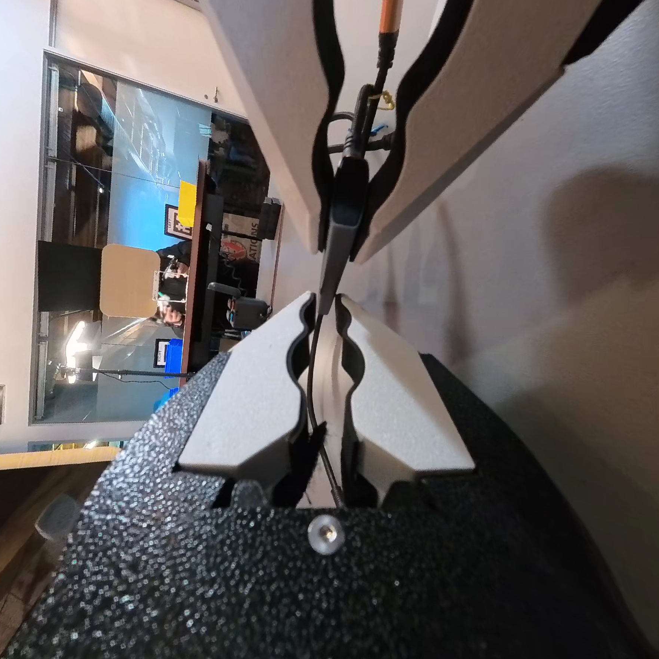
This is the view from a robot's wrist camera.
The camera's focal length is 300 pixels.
Depth estimate for the surface at [132, 406], please. Tell me briefly.
Its depth is about 3.52 m.

Roughly how far is the surface at [226, 393] from the surface at [40, 535] in the actual scene? Tell me briefly.
My estimate is 3.21 m.

ok so the surface at [347, 208] and the surface at [97, 151], which one is further away from the camera in this shot
Tell me briefly.
It would be the surface at [97, 151].

Quick sanity check: the surface at [226, 393] more than 0.1 m out from the camera? Return a boolean.
False

